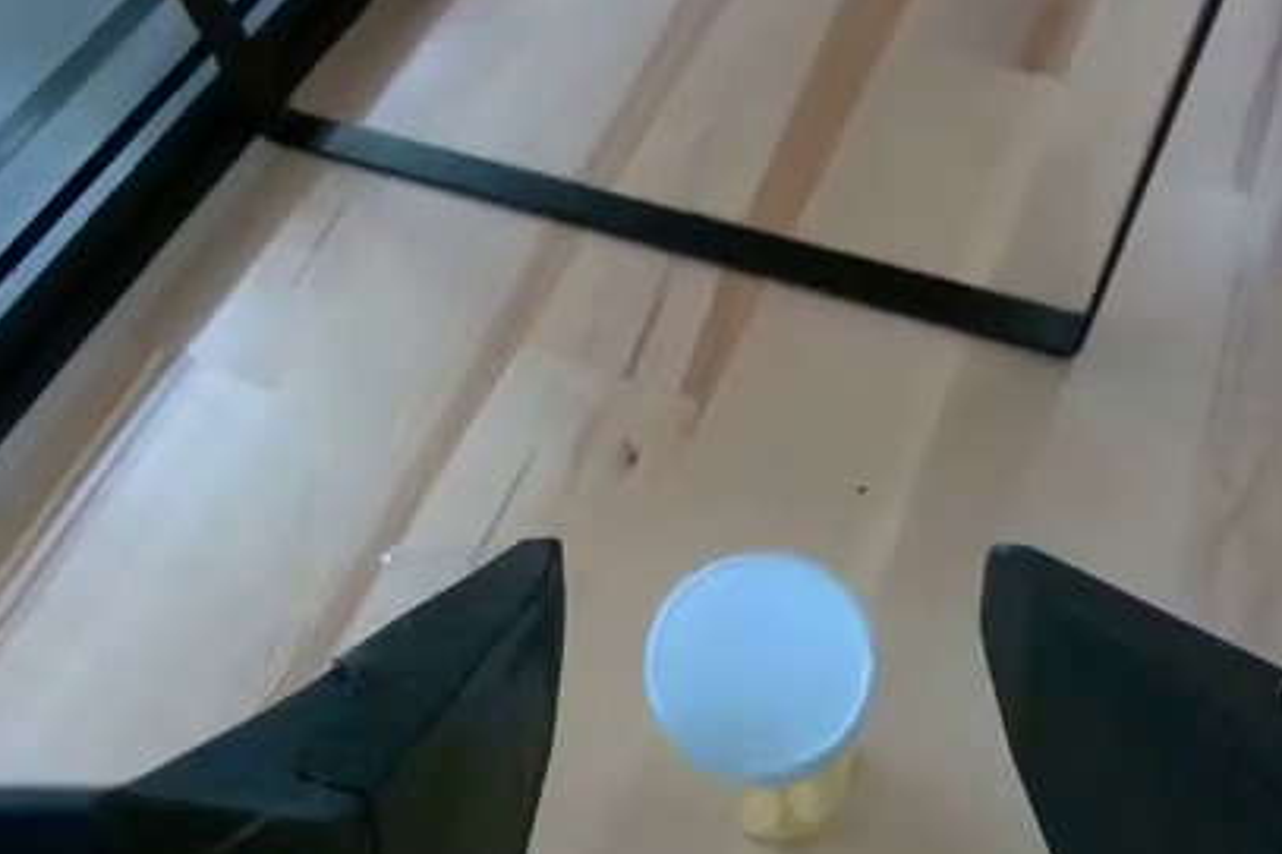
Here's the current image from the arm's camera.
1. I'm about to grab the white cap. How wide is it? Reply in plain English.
Just about 2.5 cm.
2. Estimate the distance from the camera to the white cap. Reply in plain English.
Around 11.5 cm.
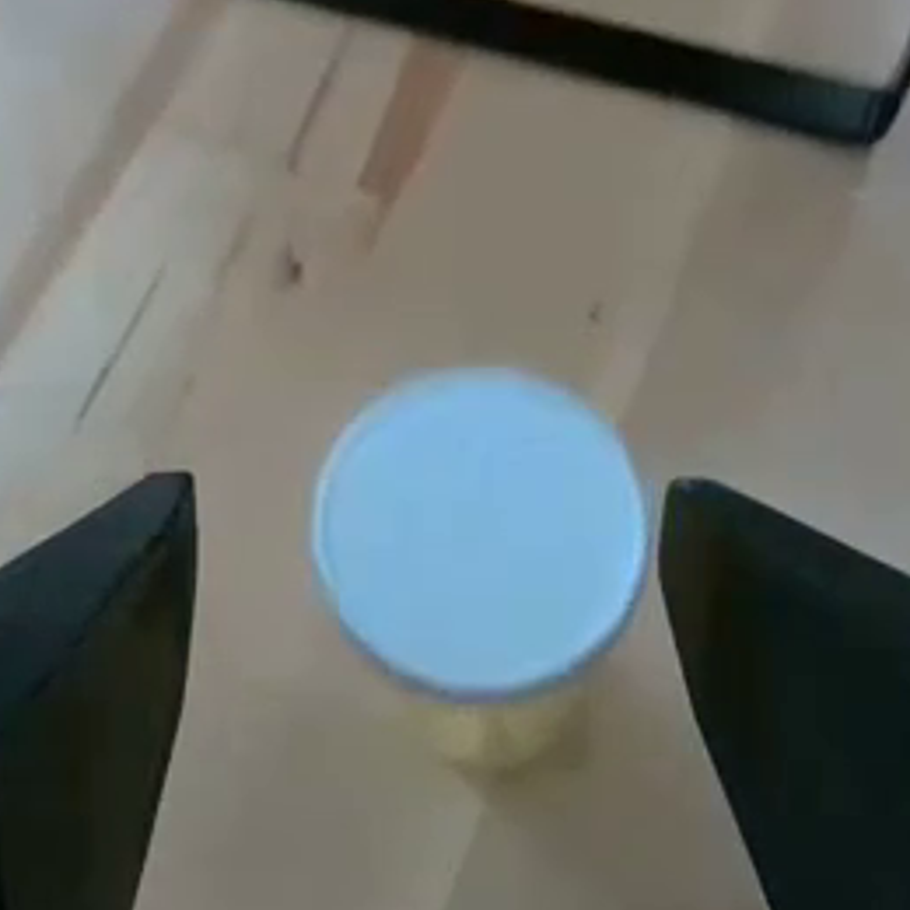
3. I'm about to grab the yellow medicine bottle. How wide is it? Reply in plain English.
Just about 2.6 cm.
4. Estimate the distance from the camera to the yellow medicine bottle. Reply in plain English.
Around 8.7 cm.
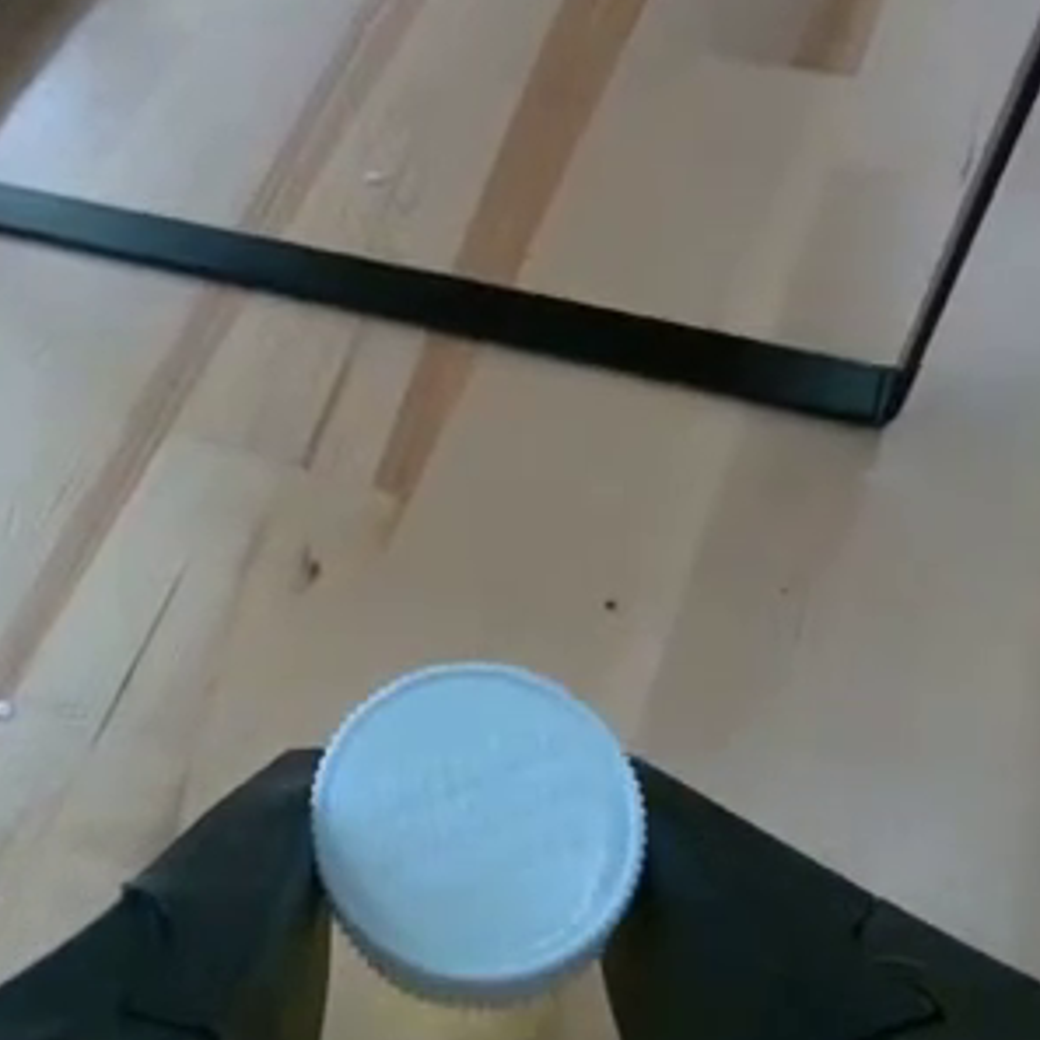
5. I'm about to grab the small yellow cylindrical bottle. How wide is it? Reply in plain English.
Just about 2.6 cm.
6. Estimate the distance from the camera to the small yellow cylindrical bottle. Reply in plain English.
Around 8.6 cm.
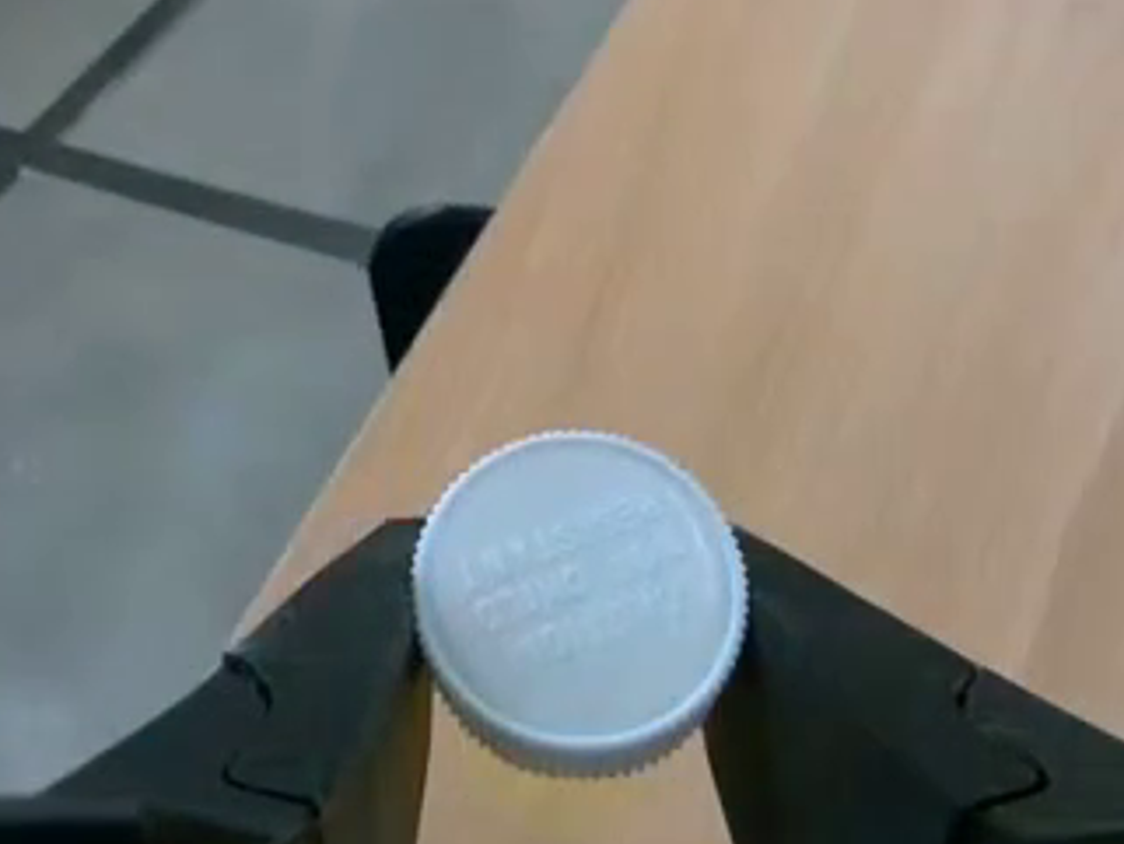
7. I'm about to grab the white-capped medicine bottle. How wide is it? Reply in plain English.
Just about 2.6 cm.
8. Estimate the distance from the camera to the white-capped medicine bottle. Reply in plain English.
Around 8.7 cm.
